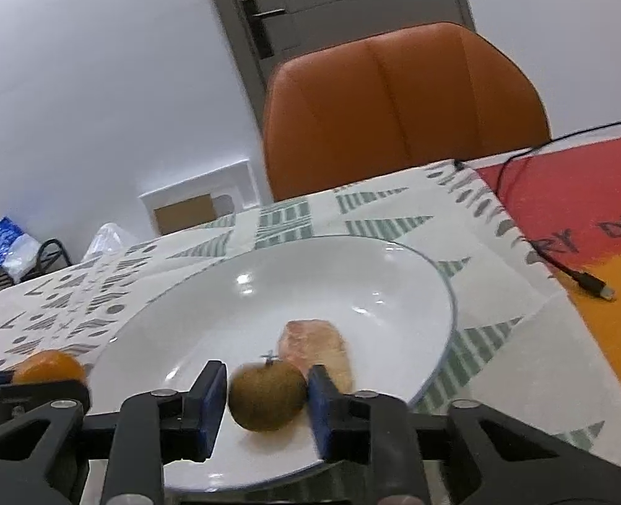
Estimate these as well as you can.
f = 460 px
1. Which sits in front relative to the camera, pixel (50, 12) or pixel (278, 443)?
pixel (278, 443)
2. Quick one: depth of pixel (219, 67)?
156.4 centimetres
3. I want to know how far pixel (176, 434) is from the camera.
8.8 centimetres
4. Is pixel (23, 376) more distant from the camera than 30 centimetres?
no
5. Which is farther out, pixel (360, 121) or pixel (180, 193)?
pixel (180, 193)
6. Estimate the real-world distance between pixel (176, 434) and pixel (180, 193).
172.2 centimetres
